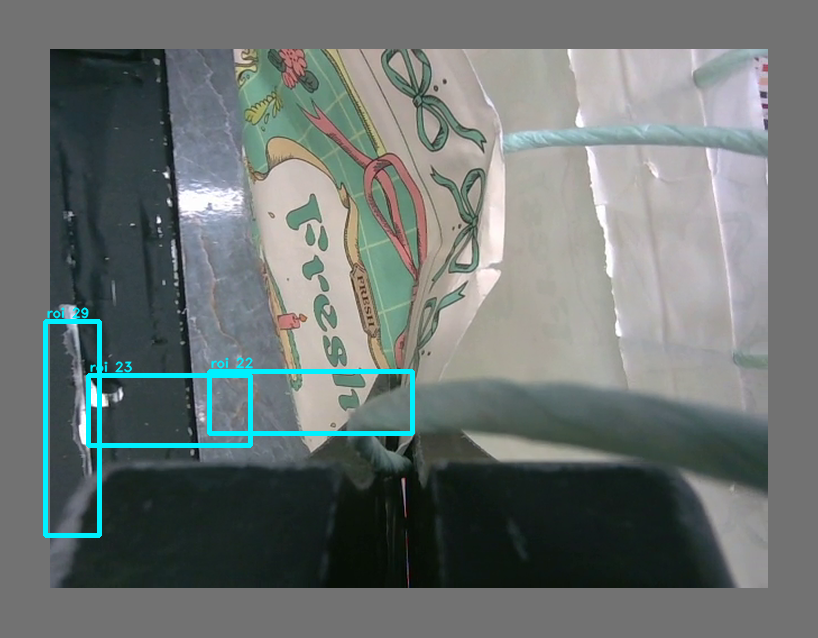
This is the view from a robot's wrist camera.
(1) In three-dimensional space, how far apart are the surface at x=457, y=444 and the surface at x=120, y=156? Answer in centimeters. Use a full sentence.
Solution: The segment joining the surface at x=457, y=444 and the surface at x=120, y=156 has a length of 31.2 centimeters.
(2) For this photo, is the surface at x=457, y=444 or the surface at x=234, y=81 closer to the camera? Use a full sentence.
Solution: Of the surface at x=457, y=444 and the surface at x=234, y=81, the shallower in depth is the surface at x=457, y=444.
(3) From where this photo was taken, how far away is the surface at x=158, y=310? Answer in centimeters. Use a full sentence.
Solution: In camera coordinates, the surface at x=158, y=310 has a depth of 29.5 centimeters.
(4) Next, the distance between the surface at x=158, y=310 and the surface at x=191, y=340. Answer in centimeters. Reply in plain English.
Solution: Straight-line distance, the surface at x=158, y=310 to the surface at x=191, y=340: 2.9 centimeters.
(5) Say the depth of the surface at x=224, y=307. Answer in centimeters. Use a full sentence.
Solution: As far as I can tell, the surface at x=224, y=307 is 31.1 centimeters from the camera.
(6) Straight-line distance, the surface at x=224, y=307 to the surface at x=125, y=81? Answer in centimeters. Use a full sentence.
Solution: The straight-line distance between the surface at x=224, y=307 and the surface at x=125, y=81 is 16.1 centimeters.
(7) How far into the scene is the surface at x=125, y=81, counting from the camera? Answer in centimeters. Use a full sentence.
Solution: From where the picture was taken, the surface at x=125, y=81 is about 28.7 centimeters away.
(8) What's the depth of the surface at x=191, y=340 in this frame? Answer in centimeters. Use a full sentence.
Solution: The range from the camera to the surface at x=191, y=340 is 30.4 centimeters.
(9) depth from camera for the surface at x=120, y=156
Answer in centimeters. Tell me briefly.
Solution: The surface at x=120, y=156 sits 28.6 centimeters from the camera.
